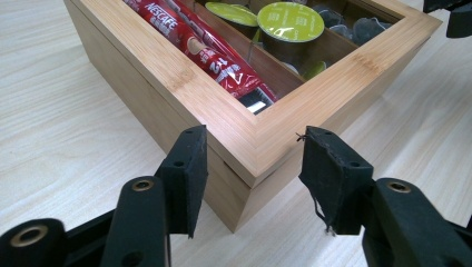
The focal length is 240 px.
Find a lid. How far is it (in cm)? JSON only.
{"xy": [288, 20], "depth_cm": 18.7}
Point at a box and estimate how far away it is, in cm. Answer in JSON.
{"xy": [174, 98], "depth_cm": 12.2}
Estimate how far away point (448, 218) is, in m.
0.191
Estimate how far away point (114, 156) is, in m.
0.191
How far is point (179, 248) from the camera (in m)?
0.157
